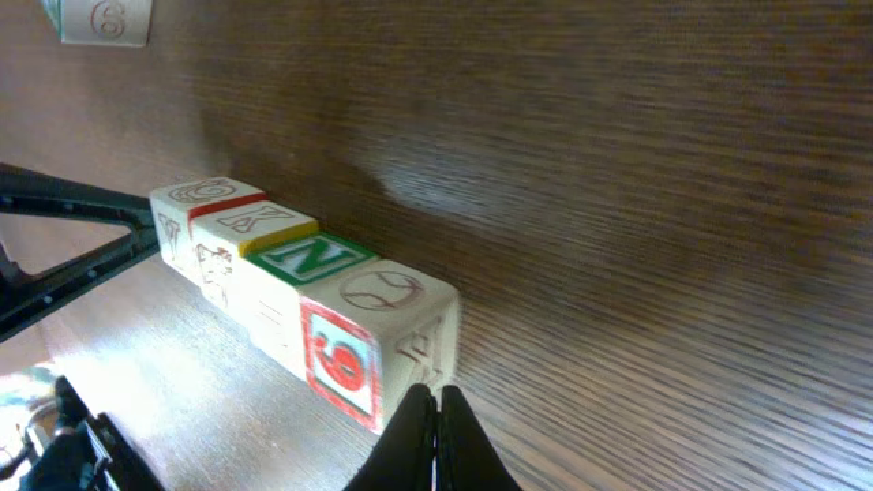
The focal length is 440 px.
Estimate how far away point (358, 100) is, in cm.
12.3
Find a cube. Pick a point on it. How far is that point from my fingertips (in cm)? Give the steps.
Where the fingertips would meet: pixel (431, 406), depth: about 9.5 cm
Cube: pixel (183, 202), depth: about 15.1 cm
Forward = object depth - fingertip depth = 15.1 - 9.5 = 5.6 cm
Right of the fingertips: about -8.5 cm
Down from the fingertips: about -4.9 cm
Distance = sqrt(forward^2 + right^2 + down^2) = sqrt(5.6^2 + (-8.5)^2 + (-4.9)^2) = 11.3 cm
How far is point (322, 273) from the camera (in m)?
0.121
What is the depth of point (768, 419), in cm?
7.9
